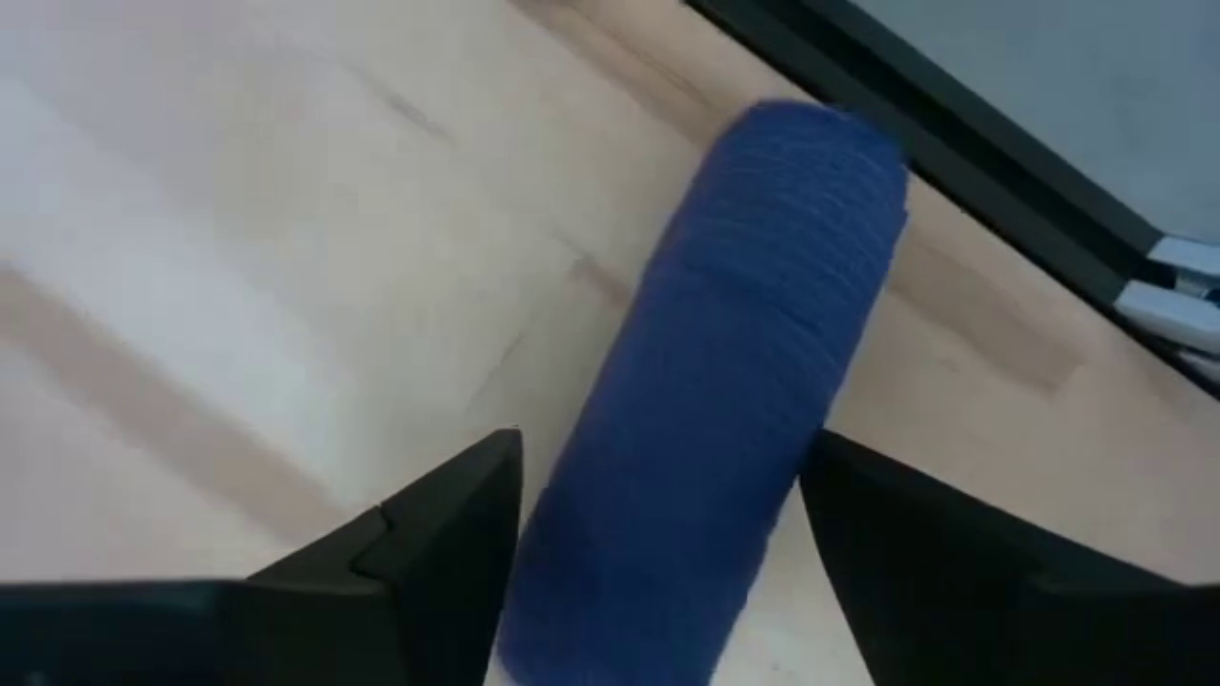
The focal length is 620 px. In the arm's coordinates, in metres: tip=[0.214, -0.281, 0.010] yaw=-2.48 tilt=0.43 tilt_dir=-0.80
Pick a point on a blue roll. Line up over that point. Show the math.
Blue roll: at (715, 399)
Spot straight below the gripper: (671, 456)
Error right in the image ≈ 0.007 m
Error up in the image ≈ 0.010 m
Image right, in the arm's axes = (cos(yaw), sin(yaw)) = (cos(-2.48), sin(-2.48)) = (-0.789, -0.614)
Image up, in the arm's axes = (-sin(yaw), cos(yaw)) = (0.614, -0.789)
Move = error right * image right + error up * image up = 0.007 * (-0.789, -0.614) + 0.010 * (0.614, -0.789) = (0.001, -0.012) m
Goal = tip + move = (0.214, -0.281) + (0.001, -0.012) = (0.215, -0.293) m
Distance to move = sqrt(0.001^2 + (-0.012)^2) = 0.012 m
Lined up before moving (within 0.02 m)? 0.012 < 0.02, so yes
